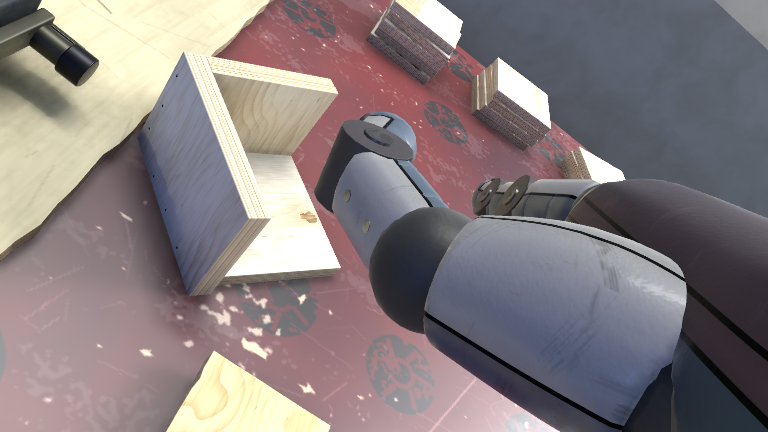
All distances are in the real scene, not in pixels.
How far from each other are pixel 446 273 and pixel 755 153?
6.807 feet

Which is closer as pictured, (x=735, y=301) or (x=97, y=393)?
(x=735, y=301)

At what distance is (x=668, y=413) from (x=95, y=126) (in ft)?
1.463

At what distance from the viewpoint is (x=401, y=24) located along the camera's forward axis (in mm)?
767

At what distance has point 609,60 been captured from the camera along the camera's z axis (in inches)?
70.45

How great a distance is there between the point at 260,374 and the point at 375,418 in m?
0.090

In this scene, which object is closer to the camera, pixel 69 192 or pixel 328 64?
pixel 69 192

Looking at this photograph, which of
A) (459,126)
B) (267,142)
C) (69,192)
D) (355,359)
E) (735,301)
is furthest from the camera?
(459,126)

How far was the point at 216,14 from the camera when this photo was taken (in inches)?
23.97

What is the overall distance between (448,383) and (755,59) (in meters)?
1.607

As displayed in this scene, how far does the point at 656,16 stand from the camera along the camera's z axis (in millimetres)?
1696

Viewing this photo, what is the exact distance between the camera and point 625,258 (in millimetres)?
77

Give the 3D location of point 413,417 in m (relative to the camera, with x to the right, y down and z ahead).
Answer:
(0.021, 0.147, 0.472)

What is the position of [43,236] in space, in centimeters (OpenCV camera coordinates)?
(-20.3, 1.2, 38.6)

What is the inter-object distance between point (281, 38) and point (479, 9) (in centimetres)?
122.7

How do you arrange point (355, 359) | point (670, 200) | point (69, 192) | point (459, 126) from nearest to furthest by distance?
point (670, 200)
point (69, 192)
point (355, 359)
point (459, 126)

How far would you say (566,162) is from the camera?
0.898 metres

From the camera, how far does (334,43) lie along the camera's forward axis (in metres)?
0.734

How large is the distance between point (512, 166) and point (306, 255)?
403mm

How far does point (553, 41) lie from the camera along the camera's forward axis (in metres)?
1.790

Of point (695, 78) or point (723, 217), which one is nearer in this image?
point (723, 217)

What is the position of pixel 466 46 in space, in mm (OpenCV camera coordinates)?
(235, -484, 1850)

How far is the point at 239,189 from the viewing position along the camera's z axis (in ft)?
1.241
